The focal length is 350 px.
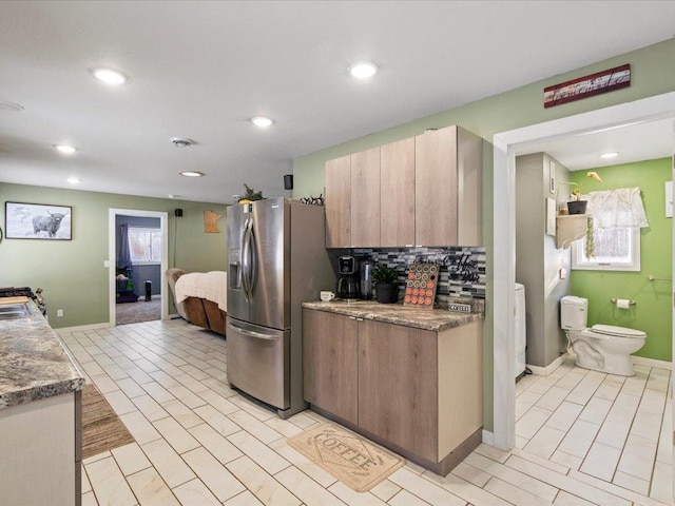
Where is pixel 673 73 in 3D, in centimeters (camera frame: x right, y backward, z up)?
(171, -176, 92)

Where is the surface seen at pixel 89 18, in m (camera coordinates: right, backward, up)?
(-1.14, -1.59, 1.08)

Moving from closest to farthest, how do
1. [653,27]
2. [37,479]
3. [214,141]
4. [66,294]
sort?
[37,479] < [653,27] < [214,141] < [66,294]

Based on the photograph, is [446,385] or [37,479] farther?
[446,385]

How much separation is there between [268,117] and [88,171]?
328 centimetres

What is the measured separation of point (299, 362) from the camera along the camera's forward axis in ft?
9.52

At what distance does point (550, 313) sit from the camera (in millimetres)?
3891

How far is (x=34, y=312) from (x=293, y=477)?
2052 millimetres

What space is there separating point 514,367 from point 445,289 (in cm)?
69

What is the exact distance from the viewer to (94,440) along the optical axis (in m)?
2.46

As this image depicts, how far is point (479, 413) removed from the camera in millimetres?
2414

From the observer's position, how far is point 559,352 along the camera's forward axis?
4188 mm

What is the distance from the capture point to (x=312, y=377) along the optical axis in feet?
9.29

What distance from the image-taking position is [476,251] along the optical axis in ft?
8.19

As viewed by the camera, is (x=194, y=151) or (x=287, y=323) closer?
(x=287, y=323)

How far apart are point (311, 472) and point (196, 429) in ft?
3.45

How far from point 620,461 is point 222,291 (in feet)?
14.6

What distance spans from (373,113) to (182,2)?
155cm

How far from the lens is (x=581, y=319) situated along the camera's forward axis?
403cm

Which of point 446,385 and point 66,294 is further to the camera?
point 66,294

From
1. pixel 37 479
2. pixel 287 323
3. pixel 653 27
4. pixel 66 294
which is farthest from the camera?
pixel 66 294

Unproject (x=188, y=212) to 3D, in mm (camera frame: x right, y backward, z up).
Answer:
(-3157, -7316, 859)

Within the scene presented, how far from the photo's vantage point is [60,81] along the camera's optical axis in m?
2.18
